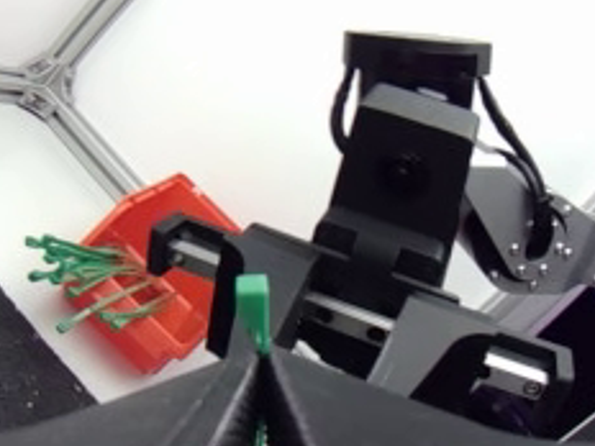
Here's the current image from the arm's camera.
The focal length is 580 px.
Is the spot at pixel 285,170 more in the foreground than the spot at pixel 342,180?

No.

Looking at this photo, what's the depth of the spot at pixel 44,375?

About 16.7 inches.

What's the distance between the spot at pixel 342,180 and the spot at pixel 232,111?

About 24.3 inches.

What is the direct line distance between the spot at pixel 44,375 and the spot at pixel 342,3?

About 23.7 inches.

